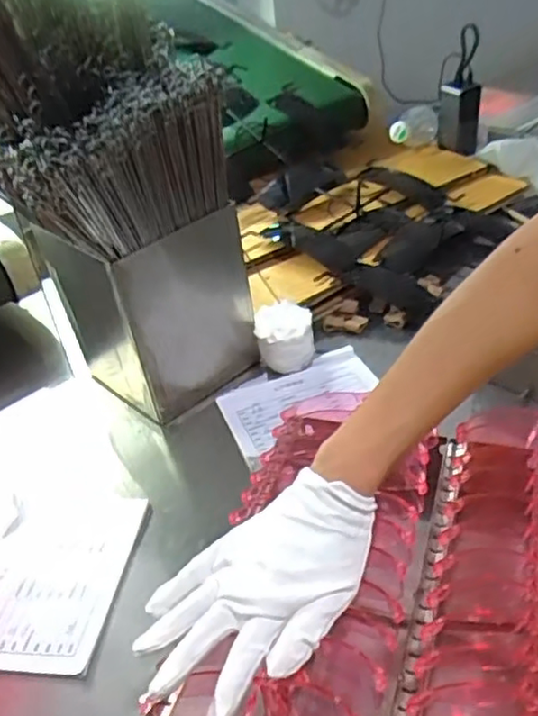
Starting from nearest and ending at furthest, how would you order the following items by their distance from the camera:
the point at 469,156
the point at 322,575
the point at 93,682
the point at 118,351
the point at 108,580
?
1. the point at 322,575
2. the point at 93,682
3. the point at 108,580
4. the point at 118,351
5. the point at 469,156

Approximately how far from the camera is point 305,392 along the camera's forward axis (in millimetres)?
738

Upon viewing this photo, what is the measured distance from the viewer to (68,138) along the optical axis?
538mm

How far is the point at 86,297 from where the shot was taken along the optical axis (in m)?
0.771

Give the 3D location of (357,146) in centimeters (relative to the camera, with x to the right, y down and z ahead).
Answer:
(16.0, -37.9, 120.7)

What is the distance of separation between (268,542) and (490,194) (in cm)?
82.2

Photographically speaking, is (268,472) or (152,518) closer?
(268,472)

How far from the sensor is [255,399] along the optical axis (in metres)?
0.738

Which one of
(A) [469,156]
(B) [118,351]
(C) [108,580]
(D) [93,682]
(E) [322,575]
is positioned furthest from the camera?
(A) [469,156]

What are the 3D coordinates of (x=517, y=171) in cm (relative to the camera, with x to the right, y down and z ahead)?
(41.3, -30.8, 109.5)

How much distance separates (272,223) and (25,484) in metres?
0.522

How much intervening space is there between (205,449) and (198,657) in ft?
1.062

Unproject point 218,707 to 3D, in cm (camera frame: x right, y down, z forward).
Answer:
(-2.9, 20.2, 37.1)

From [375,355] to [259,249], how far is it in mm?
245

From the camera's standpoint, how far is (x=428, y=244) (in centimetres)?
90.3

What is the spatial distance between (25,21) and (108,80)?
7.4cm

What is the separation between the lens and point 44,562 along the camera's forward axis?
596 millimetres

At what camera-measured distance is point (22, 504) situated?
64.9cm

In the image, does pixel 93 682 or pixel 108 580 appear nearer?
pixel 93 682

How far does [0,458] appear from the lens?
706 millimetres

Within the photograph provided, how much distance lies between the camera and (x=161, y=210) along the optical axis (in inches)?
24.57

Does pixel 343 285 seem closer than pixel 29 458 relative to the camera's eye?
No

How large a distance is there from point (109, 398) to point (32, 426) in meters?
0.089
